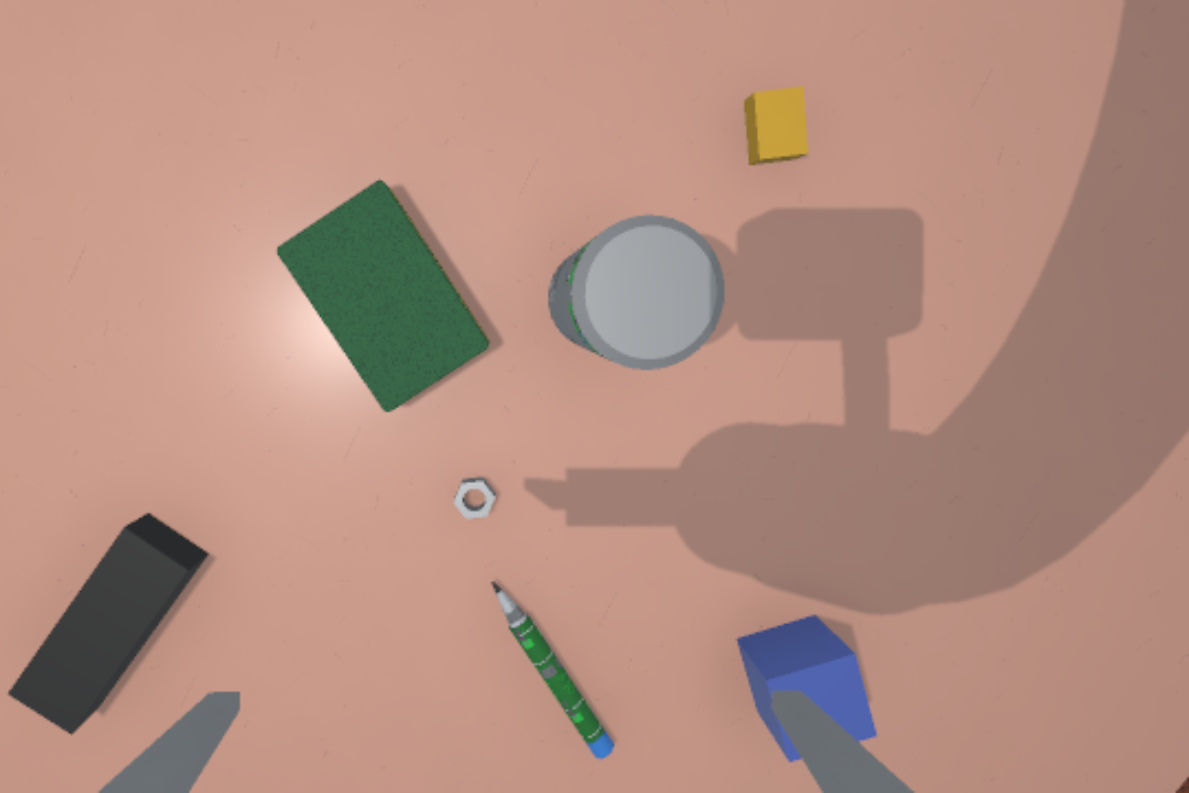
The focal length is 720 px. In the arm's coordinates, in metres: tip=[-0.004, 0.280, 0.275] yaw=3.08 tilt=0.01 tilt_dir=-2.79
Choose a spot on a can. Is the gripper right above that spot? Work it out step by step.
Can: at (639, 294)
Spot straight below the gripper: (502, 456)
Gap right in the image ≈ 0.046 m
Gap up in the image ≈ 0.083 m
Image right, in the arm's axes = (cos(yaw), sin(yaw)) = (cos(3.08), sin(3.08)) = (-0.998, 0.062)
Image up, in the arm's axes = (-sin(yaw), cos(yaw)) = (-0.062, -0.998)
Move = gap right × image right + gap up × image up = 0.046 × (-0.998, 0.062) + 0.083 × (-0.062, -0.998) = (-0.051, -0.080) m
New position = tip + move = (-0.004, 0.280) + (-0.051, -0.080) = (-0.055, 0.200) m
Length of the move = √((-0.051)² + (-0.080)²) = 0.095 m
Lined up (within 0.02 m)? 0.095 ≥ 0.02, so no
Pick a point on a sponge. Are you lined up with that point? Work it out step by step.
Sponge: at (384, 296)
Spot straight below the gripper: (502, 456)
Gap right in the image ≈ -0.057 m
Gap up in the image ≈ 0.084 m
Image right, in the arm's axes = (cos(yaw), sin(yaw)) = (cos(3.08), sin(3.08)) = (-0.998, 0.062)
Image up, in the arm's axes = (-sin(yaw), cos(yaw)) = (-0.062, -0.998)
Move = gap right × image right + gap up × image up = -0.057 × (-0.998, 0.062) + 0.084 × (-0.062, -0.998) = (0.052, -0.087) m
New position = tip + move = (-0.004, 0.280) + (0.052, -0.087) = (0.048, 0.193) m
Length of the move = √(0.052² + (-0.087)²) = 0.101 m
Lined up (within 0.02 m)? 0.101 ≥ 0.02, so no
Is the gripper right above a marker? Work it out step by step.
Marker: at (555, 677)
Spot straight below the gripper: (502, 456)
Gap right in the image ≈ 0.029 m
Gap up in the image ≈ -0.119 m
Image right, in the arm's axes = (cos(yaw), sin(yaw)) = (cos(3.08), sin(3.08)) = (-0.998, 0.062)
Image up, in the arm's axes = (-sin(yaw), cos(yaw)) = (-0.062, -0.998)
Move = gap right × image right + gap up × image up = 0.029 × (-0.998, 0.062) + (-0.119) × (-0.062, -0.998) = (-0.022, 0.121) m
New position = tip + move = (-0.004, 0.280) + (-0.022, 0.121) = (-0.026, 0.401) m
Length of the move = √((-0.022)² + 0.121²) = 0.123 m
Lined up (within 0.02 m)? 0.123 ≥ 0.02, so no
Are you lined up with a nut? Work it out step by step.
Nut: at (481, 507)
Spot straight below the gripper: (502, 456)
Gap right in the image ≈ -0.011 m
Gap up in the image ≈ -0.027 m
Image right, in the arm's axes = (cos(yaw), sin(yaw)) = (cos(3.08), sin(3.08)) = (-0.998, 0.062)
Image up, in the arm's axes = (-sin(yaw), cos(yaw)) = (-0.062, -0.998)
Move = gap right × image right + gap up × image up = -0.011 × (-0.998, 0.062) + (-0.027) × (-0.062, -0.998) = (0.013, 0.026) m
New position = tip + move = (-0.004, 0.280) + (0.013, 0.026) = (0.009, 0.306) m
Length of the move = √(0.013² + 0.026²) = 0.029 m
Lined up (within 0.02 m)? 0.029 ≥ 0.02, so no
